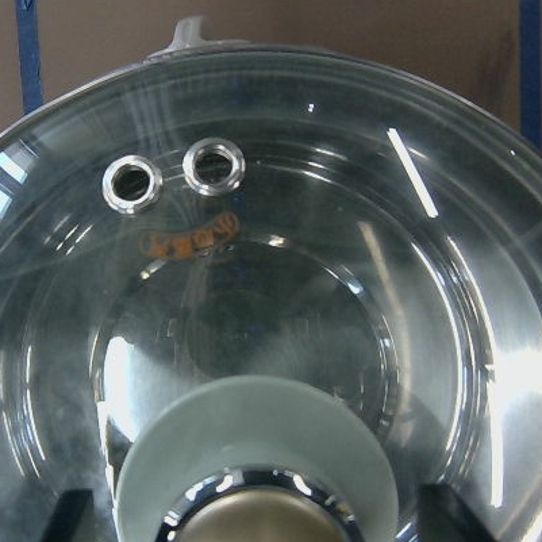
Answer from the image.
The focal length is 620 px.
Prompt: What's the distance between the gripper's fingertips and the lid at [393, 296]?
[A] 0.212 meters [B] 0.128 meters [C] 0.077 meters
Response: B

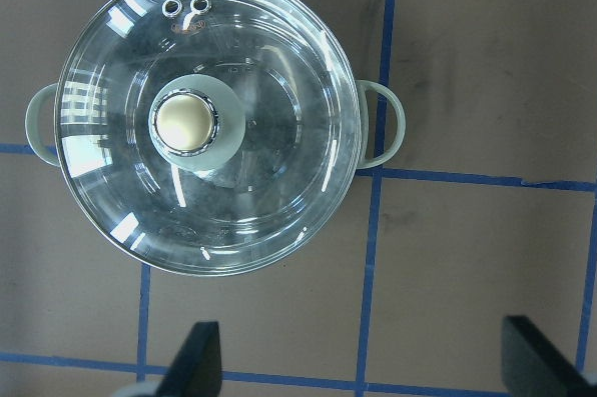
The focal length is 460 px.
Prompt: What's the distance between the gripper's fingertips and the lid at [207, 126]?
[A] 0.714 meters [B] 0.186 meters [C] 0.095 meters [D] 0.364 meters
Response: B

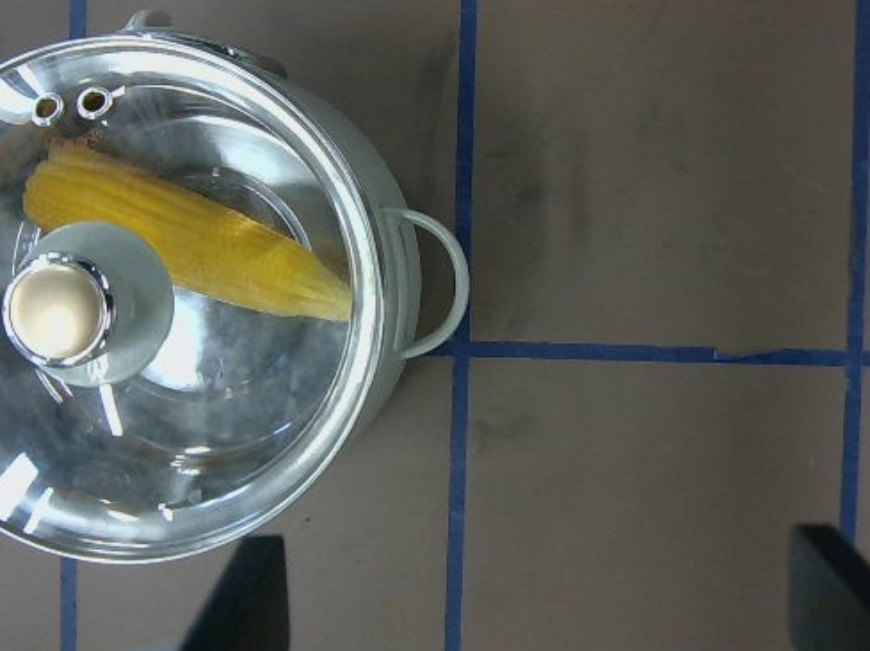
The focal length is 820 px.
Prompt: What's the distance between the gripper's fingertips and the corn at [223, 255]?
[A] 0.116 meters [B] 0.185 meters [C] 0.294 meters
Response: C

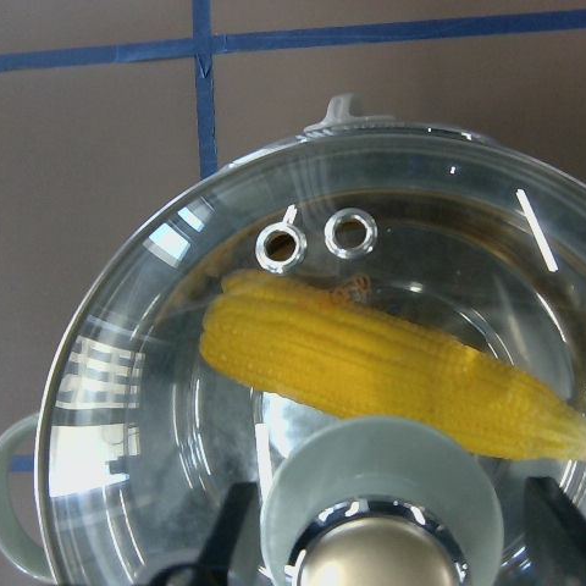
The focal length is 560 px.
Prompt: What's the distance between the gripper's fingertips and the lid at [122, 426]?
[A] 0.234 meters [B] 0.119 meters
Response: B

